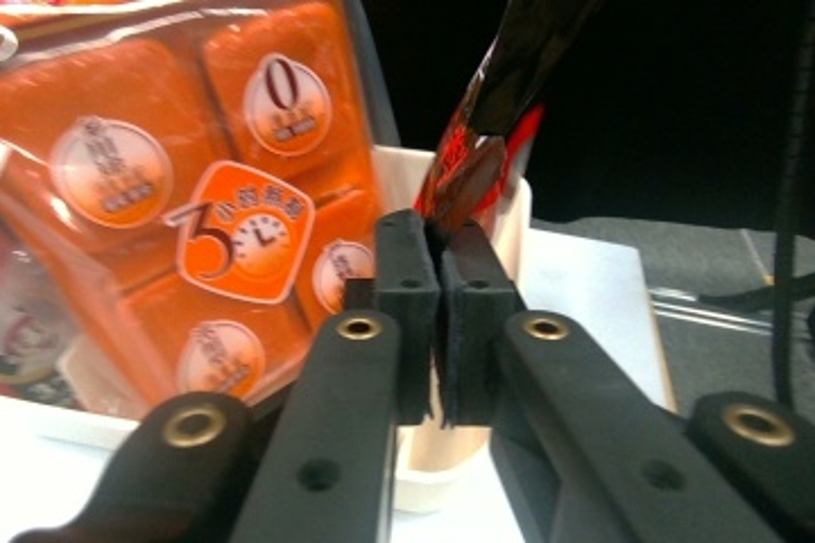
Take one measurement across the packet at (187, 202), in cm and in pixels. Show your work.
Physical span ≈ 13.5 cm
Endpoints: (17, 234), (371, 168)
Span in the image = √((371 − 17)² + (234 − 168)²) = 360 px
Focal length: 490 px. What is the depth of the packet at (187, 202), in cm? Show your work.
Depth = focal length × physical span ÷ span in the image = 490 × 13.5 ÷ 360 = 18.4 cm
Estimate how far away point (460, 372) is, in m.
0.09
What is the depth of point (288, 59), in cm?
18.8
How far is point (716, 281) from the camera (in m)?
1.28
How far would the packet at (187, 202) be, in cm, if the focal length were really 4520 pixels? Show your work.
Depth = focal length × physical span ÷ span in the image = 4520 × 13.5 ÷ 360 = 169.5 cm
